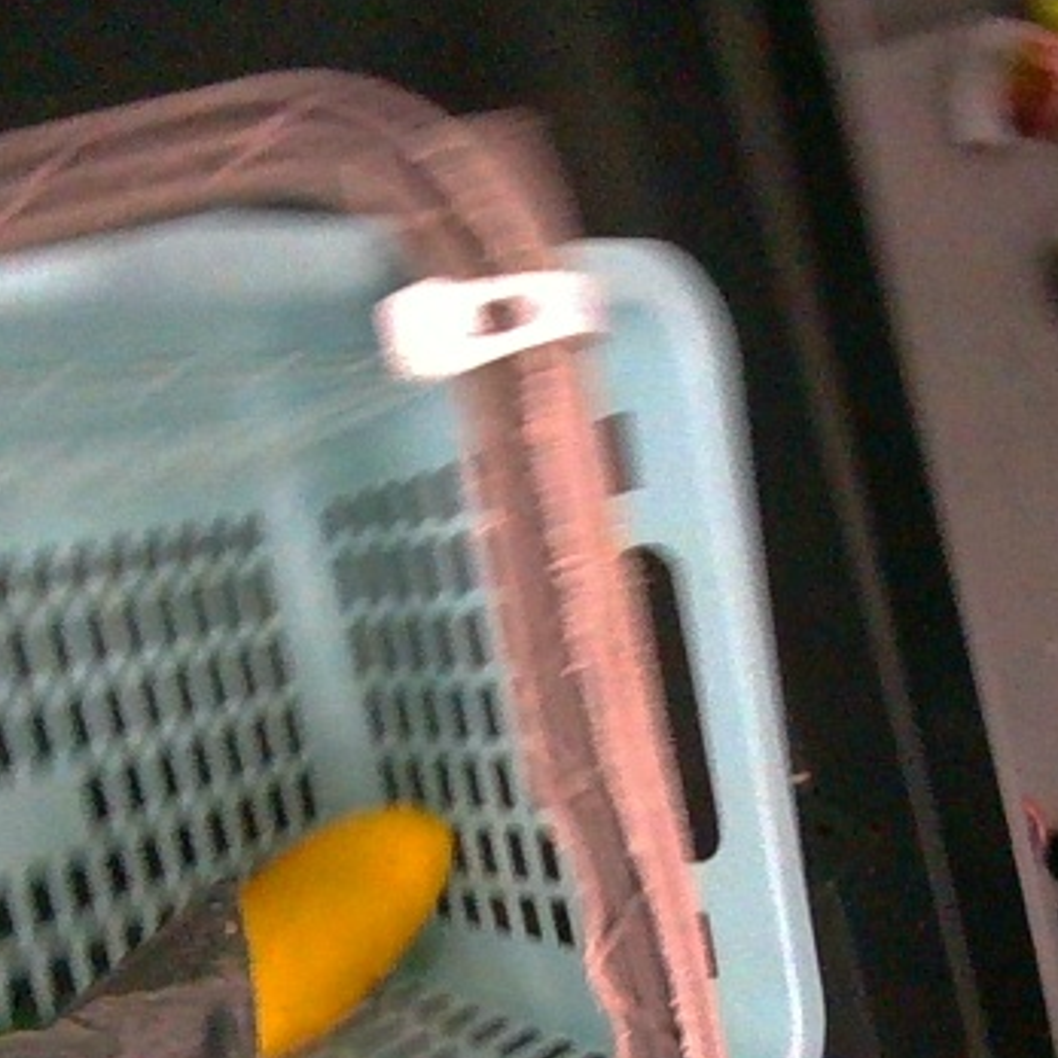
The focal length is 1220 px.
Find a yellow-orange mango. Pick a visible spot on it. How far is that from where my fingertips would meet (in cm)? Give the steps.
Where the fingertips would meet: at (687, 937), depth ≈ 10.2 cm
Yellow-orange mango: at (339, 916), depth ≈ 41.7 cm
Ahead = object depth − fingertip depth = 41.7 − 10.2 = 31.5 cm
Right of the fingertips ≈ -9.1 cm
Down from the fingertips ≈ 5.9 cm
Distance = √(ahead² + right² + down²) = √(31.5² + (-9.1)² + 5.9²) = 33.3 cm
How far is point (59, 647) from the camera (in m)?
0.404
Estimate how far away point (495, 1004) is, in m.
0.448
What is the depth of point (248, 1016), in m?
0.106
